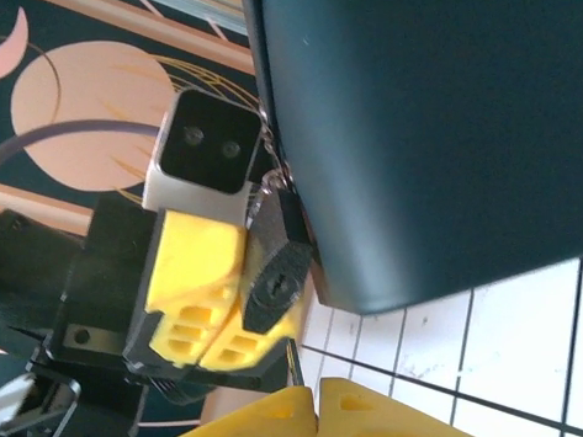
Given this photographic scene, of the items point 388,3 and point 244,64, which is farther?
point 244,64

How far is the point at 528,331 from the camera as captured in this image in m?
0.297

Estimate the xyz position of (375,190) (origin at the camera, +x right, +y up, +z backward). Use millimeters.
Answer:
(13, 4, -74)

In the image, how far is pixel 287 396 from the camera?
8.2cm

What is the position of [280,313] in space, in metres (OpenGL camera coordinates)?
(-0.003, -0.026, -0.135)

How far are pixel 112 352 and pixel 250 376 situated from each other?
0.058 metres

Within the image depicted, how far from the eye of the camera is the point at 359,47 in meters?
0.075

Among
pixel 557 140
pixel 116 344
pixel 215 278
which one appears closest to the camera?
pixel 557 140

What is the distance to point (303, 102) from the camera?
8.3 cm

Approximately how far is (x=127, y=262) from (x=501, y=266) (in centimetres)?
16.6

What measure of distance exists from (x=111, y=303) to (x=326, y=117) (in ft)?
0.500

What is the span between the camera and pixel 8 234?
0.255 meters

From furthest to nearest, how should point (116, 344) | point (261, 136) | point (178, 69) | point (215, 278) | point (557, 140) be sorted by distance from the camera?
point (178, 69) > point (261, 136) > point (116, 344) > point (215, 278) > point (557, 140)

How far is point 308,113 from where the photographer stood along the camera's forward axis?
0.268 ft

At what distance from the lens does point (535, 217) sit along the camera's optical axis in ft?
0.236

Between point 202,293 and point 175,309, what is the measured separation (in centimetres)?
1.2

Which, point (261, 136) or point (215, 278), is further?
point (261, 136)

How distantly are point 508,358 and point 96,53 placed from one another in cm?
76.4

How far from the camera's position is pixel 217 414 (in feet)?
2.453

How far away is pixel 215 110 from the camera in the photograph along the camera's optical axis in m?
0.225

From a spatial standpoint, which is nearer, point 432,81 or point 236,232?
point 432,81

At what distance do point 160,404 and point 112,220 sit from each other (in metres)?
0.614

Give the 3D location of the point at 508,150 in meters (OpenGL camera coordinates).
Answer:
(0.033, 0.010, -0.072)
